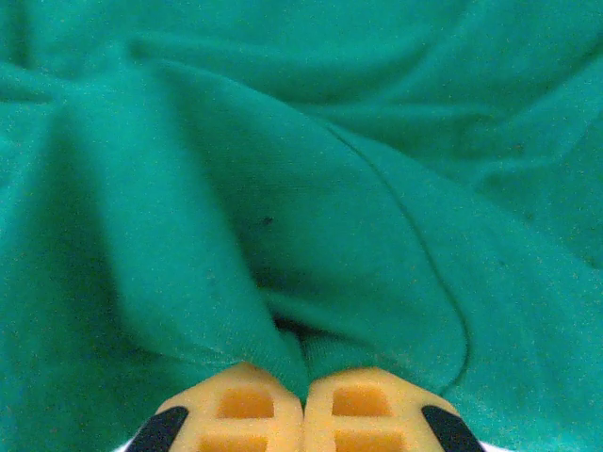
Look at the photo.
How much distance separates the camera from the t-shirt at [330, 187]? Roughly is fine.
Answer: Roughly 11 centimeters.
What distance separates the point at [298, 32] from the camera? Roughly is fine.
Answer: Close to 13 centimeters.
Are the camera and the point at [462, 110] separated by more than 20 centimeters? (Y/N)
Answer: N
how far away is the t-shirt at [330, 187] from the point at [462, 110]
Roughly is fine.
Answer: Estimated: 6 centimeters.
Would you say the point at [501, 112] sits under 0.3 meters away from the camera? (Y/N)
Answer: Y
